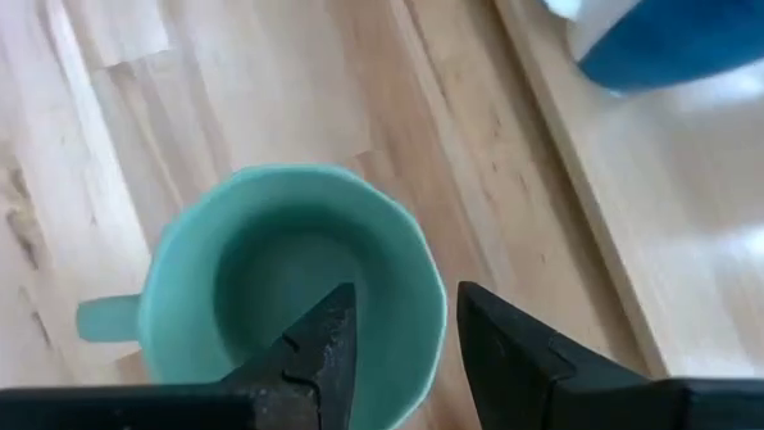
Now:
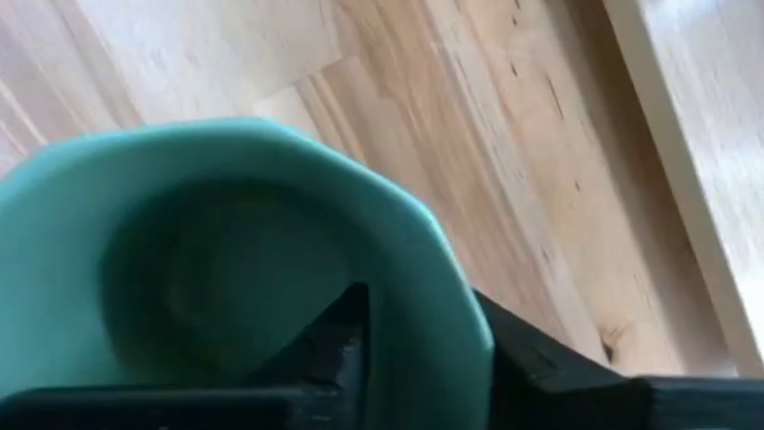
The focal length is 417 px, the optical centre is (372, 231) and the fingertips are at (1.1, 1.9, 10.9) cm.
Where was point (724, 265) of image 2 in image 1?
[643, 320]
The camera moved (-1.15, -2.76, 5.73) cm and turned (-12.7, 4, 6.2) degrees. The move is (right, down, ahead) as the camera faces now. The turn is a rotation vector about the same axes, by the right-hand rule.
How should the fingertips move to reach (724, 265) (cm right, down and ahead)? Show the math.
Match in image 1: (643, 320)
Lens distortion: small
With the camera's turn undone = (643, 320) rotated by (12.7, -4, -6.2) degrees = (603, 198)
Disparity in x = 603 - 724 = -121 px
Pixels from centre = 603 - 372 = 231 px
Depth = (focal length * move right - pixels from centre * move ahead) / disparity = (417 * (-1.15) - 231 * 5.73) / (-121) = (-479.55 - 1323.63) / (-121) = -1803.18 / (-121) = 14.9 cm
Right of the camera: about 12.8 cm
Down from the camera: about 1.2 cm
From the fingertips = (right, down, depth) - fingertips = (12.8, 1.2, 14.9) - (1.1, 1.9, 10.9) = (11.7, -0.7, 4.0) cm
Between the fingers? no
